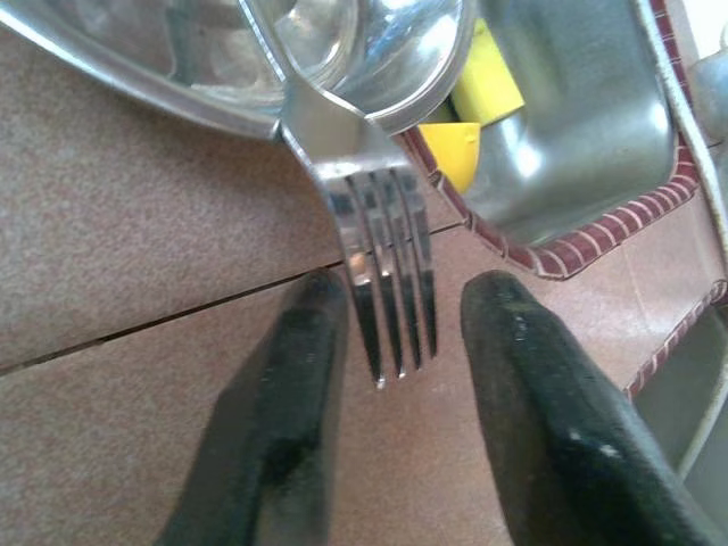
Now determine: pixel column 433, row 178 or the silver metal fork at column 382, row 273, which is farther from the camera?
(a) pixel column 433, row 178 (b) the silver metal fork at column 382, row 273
a
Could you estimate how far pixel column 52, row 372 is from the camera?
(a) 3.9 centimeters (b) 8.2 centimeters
b
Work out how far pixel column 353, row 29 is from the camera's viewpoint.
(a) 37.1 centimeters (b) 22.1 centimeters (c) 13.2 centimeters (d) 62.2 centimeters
c
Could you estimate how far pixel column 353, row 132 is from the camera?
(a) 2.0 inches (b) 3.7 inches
b
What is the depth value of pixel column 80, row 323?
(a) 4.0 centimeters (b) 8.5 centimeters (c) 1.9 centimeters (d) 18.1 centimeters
b
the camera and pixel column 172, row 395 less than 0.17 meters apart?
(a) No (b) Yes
b
